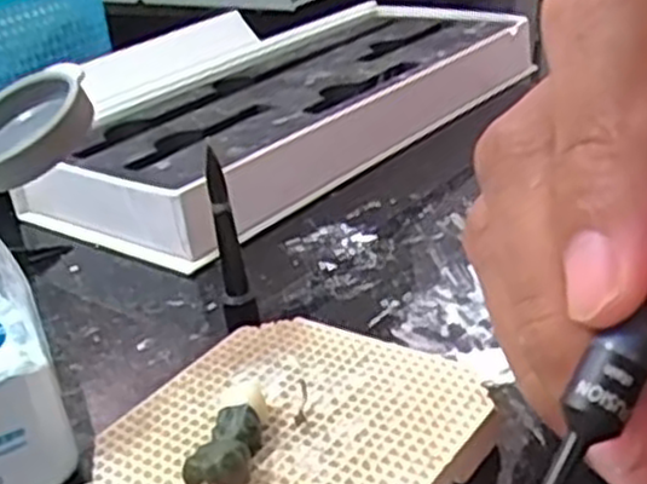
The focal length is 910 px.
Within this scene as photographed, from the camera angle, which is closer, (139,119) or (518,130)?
(518,130)

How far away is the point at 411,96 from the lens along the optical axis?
0.34 metres

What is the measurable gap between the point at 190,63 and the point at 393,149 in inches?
7.23

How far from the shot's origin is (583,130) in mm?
123

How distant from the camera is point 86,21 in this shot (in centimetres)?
53.7

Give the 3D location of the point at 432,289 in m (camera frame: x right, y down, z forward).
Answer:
(0.029, 0.013, 0.242)

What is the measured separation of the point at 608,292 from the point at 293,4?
46.6 cm

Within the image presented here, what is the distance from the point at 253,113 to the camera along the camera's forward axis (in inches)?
12.81

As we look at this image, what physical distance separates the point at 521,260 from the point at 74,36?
45.8 cm

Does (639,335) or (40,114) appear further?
(40,114)

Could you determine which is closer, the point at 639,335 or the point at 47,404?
the point at 639,335

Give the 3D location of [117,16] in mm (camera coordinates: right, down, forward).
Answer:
(-151, -166, 666)

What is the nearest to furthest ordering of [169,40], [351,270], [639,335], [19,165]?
[639,335]
[19,165]
[351,270]
[169,40]

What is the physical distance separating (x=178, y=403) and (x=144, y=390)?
31 millimetres

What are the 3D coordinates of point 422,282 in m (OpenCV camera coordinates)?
(0.027, 0.011, 0.247)

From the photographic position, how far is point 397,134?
0.33 m

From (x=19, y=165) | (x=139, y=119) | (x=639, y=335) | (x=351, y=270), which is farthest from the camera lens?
(x=139, y=119)

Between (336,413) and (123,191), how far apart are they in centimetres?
11.7

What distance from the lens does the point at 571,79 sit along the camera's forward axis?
126mm

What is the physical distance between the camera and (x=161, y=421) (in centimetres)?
18.4

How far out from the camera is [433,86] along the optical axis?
13.63 inches

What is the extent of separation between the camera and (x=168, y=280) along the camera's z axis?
268mm
